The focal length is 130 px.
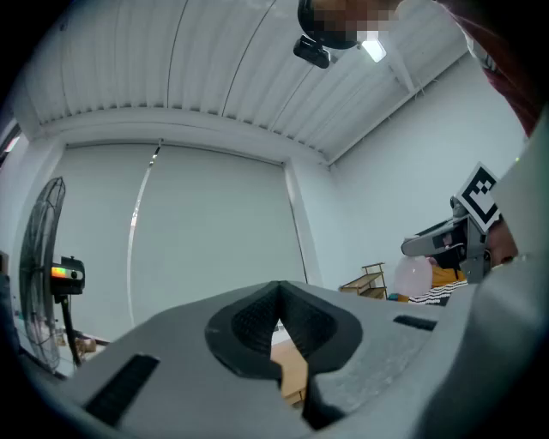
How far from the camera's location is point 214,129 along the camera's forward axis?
4.338ft

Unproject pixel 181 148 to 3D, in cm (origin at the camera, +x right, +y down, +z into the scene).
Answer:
(-113.4, -83.2, 125.5)

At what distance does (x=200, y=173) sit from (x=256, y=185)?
688mm

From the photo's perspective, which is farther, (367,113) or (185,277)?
(367,113)

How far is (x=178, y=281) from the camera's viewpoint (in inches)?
32.92

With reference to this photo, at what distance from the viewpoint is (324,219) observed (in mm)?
1681

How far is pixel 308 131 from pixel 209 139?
1.494 meters

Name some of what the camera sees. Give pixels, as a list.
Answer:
- bottle [412,275]

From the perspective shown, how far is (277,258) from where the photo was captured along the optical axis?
1.365 metres

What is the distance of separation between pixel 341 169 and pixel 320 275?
1967 millimetres

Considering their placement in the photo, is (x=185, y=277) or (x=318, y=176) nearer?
(x=185, y=277)

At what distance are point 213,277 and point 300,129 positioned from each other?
226.7cm

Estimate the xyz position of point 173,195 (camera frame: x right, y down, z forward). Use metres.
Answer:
(-0.980, -0.207, 1.055)

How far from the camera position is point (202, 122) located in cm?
123.3

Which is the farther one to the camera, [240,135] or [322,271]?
[240,135]

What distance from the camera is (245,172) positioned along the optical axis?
1.597 meters

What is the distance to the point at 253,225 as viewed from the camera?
1.376 meters

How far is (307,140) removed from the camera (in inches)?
79.18
